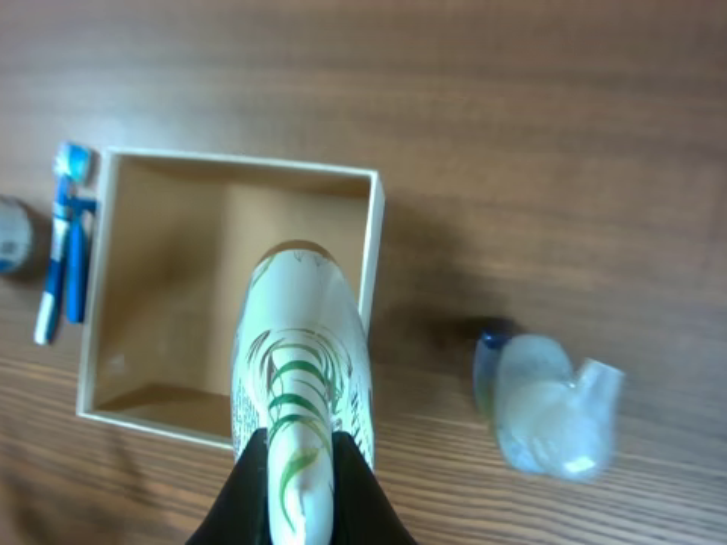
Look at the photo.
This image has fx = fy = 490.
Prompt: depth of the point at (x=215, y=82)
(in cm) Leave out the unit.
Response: 41.5

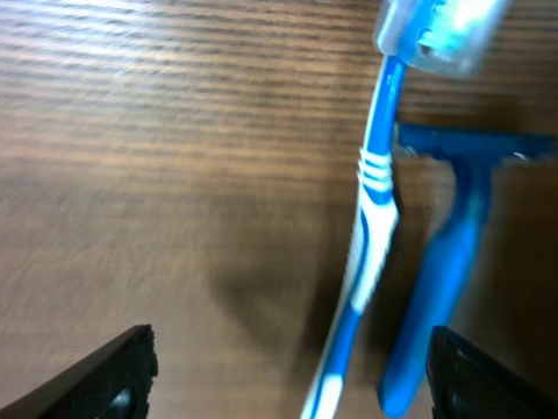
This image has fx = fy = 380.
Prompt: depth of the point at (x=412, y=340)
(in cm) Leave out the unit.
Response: 12.3

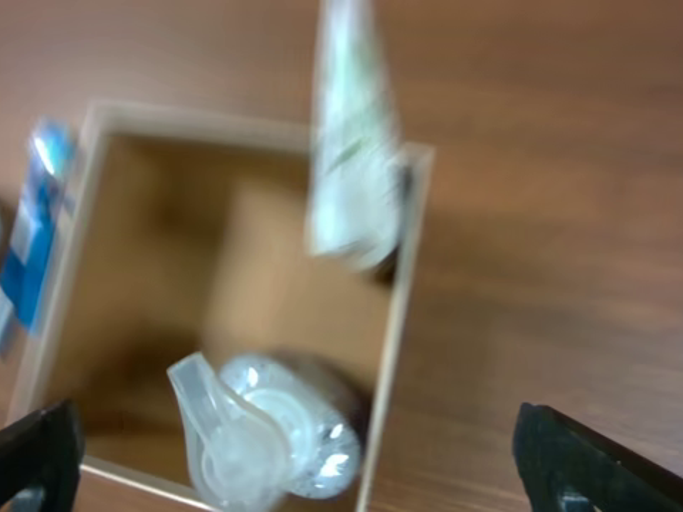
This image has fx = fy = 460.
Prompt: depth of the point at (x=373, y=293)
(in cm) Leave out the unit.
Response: 31.7

